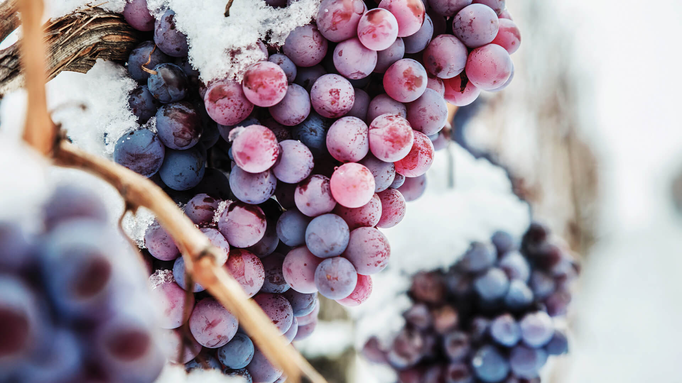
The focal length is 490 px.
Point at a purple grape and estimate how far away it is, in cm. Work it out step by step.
Position in the image: (212, 323)
Endpoints: (196, 303), (227, 342)
Size in the image = √((227 - 196)² + (342 - 303)²) = 50 px
Actual size ≈ 1.5 cm
Distance from the camera = focal length · actual size / size in the image = 490 · 1.5 / 50 = 14.7 cm
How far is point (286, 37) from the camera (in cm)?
15.8
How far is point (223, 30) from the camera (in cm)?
15.6
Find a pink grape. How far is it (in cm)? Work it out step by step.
Position in the image: (170, 304)
Endpoints: (153, 275), (179, 326)
Size in the image = √((179 - 153)² + (326 - 275)²) = 57 px
Actual size ≈ 1.7 cm
Distance from the camera = focal length · actual size / size in the image = 490 · 1.7 / 57 = 14.6 cm
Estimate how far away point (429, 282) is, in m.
0.244
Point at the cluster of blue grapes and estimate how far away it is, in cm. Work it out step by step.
Position in the image: (486, 313)
Endpoints: (392, 366), (576, 262)
Size in the image = √((576 - 392)² + (366 - 262)²) = 211 px
Actual size ≈ 10.4 cm
Distance from the camera = focal length · actual size / size in the image = 490 · 10.4 / 211 = 24.2 cm
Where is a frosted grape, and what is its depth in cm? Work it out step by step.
Position in the image: (246, 270)
Endpoints: (233, 249), (258, 291)
Size in the image = √((258 - 233)² + (291 - 249)²) = 49 px
Actual size ≈ 1.5 cm
Distance from the camera = focal length · actual size / size in the image = 490 · 1.5 / 49 = 15.0 cm
